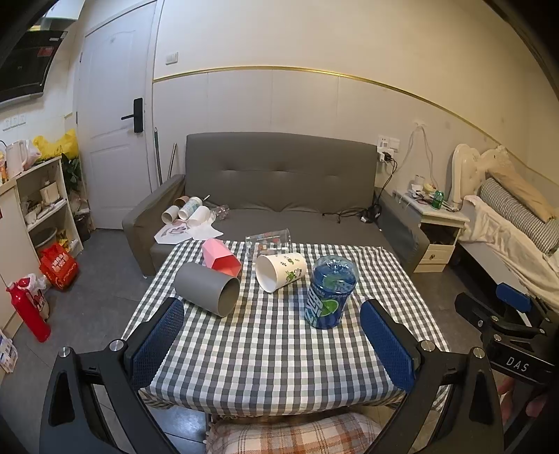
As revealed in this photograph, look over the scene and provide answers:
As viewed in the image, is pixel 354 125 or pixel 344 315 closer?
pixel 344 315

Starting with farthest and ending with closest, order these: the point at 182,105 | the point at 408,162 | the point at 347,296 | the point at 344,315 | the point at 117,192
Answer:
the point at 117,192
the point at 408,162
the point at 182,105
the point at 344,315
the point at 347,296

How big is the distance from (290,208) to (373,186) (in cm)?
53.2

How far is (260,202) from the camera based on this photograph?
1.232 meters

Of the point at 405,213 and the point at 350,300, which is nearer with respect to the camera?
the point at 350,300

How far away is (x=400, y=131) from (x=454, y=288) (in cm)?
115.2

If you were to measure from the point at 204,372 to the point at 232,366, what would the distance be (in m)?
0.042

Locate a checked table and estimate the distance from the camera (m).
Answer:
(273,349), 0.295 m

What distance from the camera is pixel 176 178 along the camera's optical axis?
1210mm

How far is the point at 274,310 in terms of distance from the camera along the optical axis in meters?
0.365

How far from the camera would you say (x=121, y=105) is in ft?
3.426

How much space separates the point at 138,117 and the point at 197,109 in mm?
455

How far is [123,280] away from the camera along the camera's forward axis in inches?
42.20

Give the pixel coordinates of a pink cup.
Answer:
[220,258]

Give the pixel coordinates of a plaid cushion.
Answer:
(297, 437)

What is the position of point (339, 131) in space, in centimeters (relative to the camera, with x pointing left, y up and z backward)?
(-41.3, 66.2, -116.0)

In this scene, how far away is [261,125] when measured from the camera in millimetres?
1164

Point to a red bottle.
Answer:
[30,307]

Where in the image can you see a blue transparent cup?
(330, 297)

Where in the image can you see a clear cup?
(268, 243)

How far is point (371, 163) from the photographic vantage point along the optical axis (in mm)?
1141

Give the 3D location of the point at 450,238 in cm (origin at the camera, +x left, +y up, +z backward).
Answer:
(-128.7, 0.5, -115.5)

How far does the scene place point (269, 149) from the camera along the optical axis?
1.143 meters
